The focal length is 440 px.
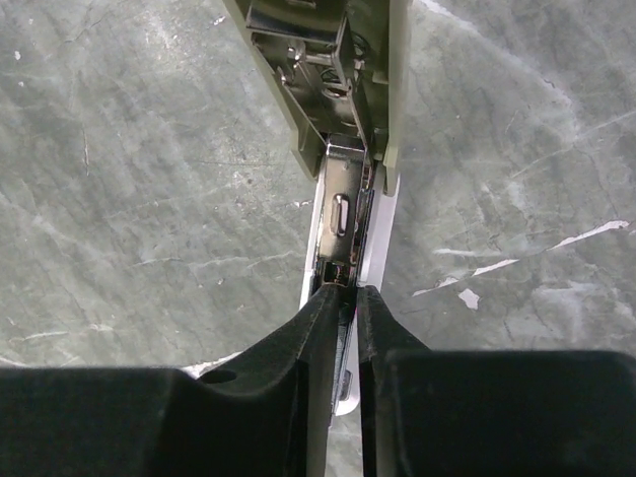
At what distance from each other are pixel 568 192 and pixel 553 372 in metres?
0.142

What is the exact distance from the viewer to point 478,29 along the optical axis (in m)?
0.149

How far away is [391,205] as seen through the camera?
0.159 metres

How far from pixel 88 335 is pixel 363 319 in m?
0.157

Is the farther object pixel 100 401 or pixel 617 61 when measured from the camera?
pixel 617 61

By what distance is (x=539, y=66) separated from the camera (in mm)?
146

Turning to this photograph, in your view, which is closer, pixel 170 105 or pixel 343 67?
pixel 343 67

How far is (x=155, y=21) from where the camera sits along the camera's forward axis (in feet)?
0.582

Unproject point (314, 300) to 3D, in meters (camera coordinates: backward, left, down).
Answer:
(-0.123, 0.001, 0.017)

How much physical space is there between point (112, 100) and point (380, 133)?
0.393 feet

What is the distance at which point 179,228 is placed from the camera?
190 millimetres

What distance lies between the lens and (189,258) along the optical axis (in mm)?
192

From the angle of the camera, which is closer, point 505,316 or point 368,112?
point 368,112

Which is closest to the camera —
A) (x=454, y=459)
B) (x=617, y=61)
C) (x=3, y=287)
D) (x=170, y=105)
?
(x=454, y=459)

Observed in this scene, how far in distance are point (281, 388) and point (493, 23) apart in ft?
0.473

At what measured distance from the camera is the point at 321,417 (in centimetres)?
9.7

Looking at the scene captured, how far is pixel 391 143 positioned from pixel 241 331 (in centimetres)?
10.6

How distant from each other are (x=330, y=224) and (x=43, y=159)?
137 mm

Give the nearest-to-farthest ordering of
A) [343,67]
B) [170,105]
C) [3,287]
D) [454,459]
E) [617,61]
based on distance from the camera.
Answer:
[454,459]
[343,67]
[617,61]
[170,105]
[3,287]

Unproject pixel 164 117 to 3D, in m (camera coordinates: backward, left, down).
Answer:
(-0.183, 0.061, -0.049)

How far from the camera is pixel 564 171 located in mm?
149

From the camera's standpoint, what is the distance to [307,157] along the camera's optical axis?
133 millimetres

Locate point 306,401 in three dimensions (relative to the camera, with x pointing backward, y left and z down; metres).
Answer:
(-0.075, 0.002, 0.028)
